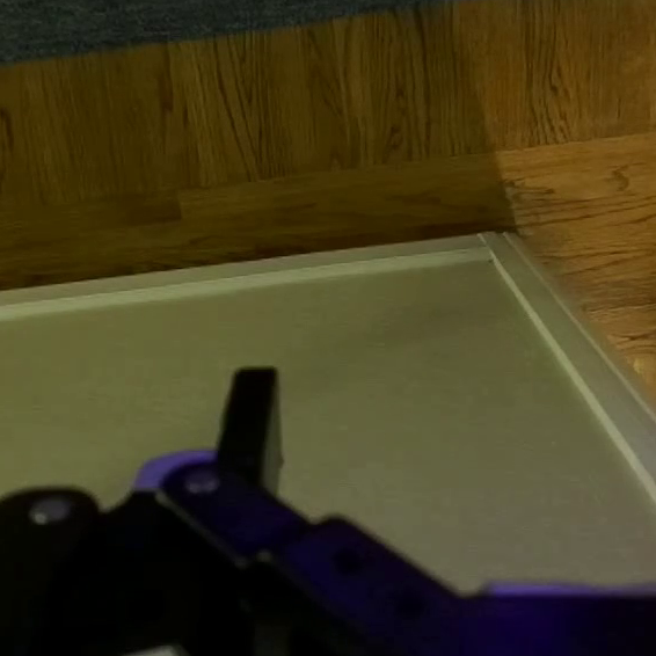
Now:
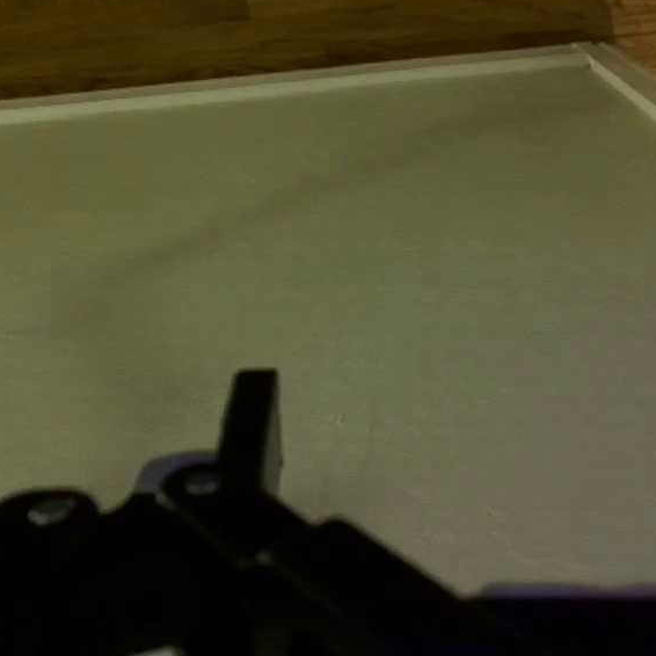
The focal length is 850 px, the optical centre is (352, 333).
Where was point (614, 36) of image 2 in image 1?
[516, 226]
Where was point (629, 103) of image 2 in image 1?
[521, 311]
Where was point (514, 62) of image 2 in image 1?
[424, 256]
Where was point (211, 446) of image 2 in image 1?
on the gripper
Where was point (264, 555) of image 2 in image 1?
on the gripper
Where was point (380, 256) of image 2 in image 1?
hidden
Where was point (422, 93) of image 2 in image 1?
[340, 293]
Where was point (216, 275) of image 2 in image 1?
hidden
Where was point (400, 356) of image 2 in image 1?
hidden
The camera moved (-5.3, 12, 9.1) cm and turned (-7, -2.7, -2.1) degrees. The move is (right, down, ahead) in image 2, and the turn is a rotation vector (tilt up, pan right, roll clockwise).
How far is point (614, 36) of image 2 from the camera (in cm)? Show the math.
Match in image 1: (516, 226)
Lens distortion: small
Corrected for the turn = (516, 226) rotated by (7, 2.7, 2.1) degrees = (568, 124)
Disparity in y = 124 - 36 = 88 px
Pixels from centre = 124 - 333 = -209 px
Depth = (focal length * move down - pixels from centre * move ahead) / disparity = (850 * 12 - (-209) * 9.1) / 88 = (10200 - (-1901.9)) / 88 = 12101.9 / 88 = 137.5 cm
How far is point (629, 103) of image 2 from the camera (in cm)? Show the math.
Match in image 1: (521, 311)
Lens distortion: small
Corrected for the turn = (521, 311) rotated by (7, 2.7, 2.1) degrees = (568, 213)
Disparity in y = 213 - 103 = 110 px
Pixels from centre = 213 - 333 = -120 px
Depth = (focal length * move down - pixels from centre * move ahead) / disparity = (850 * 12 - (-120) * 9.1) / 110 = (10200 - (-1092)) / 110 = 11292 / 110 = 102.7 cm
